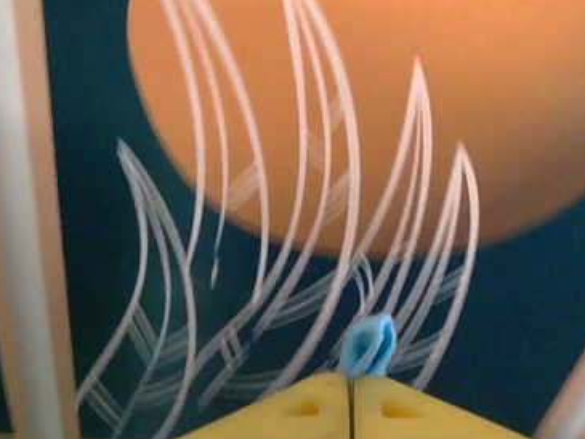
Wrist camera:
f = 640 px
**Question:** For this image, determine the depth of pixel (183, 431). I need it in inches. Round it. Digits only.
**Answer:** 17

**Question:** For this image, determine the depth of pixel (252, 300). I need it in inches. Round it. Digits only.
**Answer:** 14

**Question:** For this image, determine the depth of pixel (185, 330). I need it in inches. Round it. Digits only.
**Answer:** 15

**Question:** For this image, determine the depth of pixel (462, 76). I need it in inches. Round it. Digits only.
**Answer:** 11

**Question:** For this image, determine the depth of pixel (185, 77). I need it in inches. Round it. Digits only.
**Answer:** 11

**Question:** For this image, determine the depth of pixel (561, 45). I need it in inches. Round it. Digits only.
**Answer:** 10

